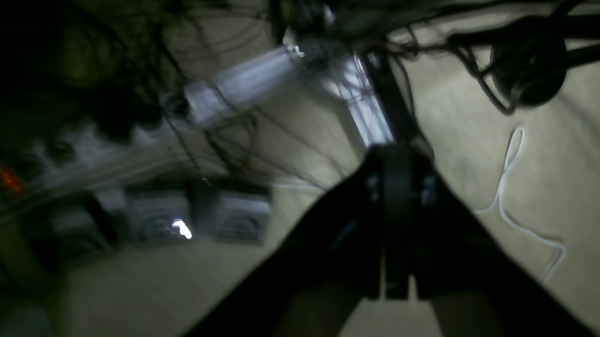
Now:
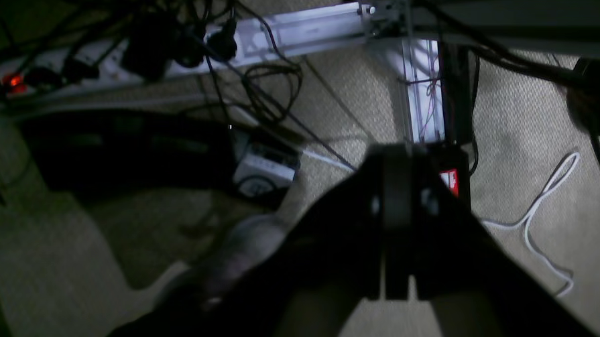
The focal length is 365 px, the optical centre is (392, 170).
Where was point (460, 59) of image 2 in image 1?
[384, 70]
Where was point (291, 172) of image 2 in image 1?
[266, 206]
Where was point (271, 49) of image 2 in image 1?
[221, 101]
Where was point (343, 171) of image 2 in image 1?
[313, 194]
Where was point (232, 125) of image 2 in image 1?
[205, 178]
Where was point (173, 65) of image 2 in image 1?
[138, 132]
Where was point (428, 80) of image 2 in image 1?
[363, 95]
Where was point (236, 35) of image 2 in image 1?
[187, 95]
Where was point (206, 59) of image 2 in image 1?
[166, 120]
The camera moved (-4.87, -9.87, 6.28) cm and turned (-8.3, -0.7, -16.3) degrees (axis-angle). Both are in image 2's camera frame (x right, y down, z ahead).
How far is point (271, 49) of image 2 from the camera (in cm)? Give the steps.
Same point in image 1: (221, 101)
Lens distortion: small
Without the rotation = (221, 101) rotated by (8.3, 0.7, 16.3) degrees = (253, -2)
Parallax in y = -2 - 49 = -51 px
Pixels from centre = -2 - 170 = -172 px
Depth = (focal length * move down - pixels from centre * move ahead) / parallax = (365 * (-9.87) - (-172) * 6.28) / (-51) = (-3602.55 - (-1080.16)) / (-51) = -2522.39 / (-51) = 49.5 cm
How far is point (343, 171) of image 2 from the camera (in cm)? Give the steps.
Same point in image 1: (313, 194)
Lens distortion: small
Without the rotation = (313, 194) rotated by (8.3, 0.7, 16.3) degrees = (321, 119)
Parallax in y = 119 - 171 = -52 px
Pixels from centre = 119 - 170 = -51 px
Depth = (focal length * move down - pixels from centre * move ahead) / parallax = (365 * (-9.87) - (-51) * 6.28) / (-52) = (-3602.55 - (-320.28)) / (-52) = -3282.27 / (-52) = 63.1 cm
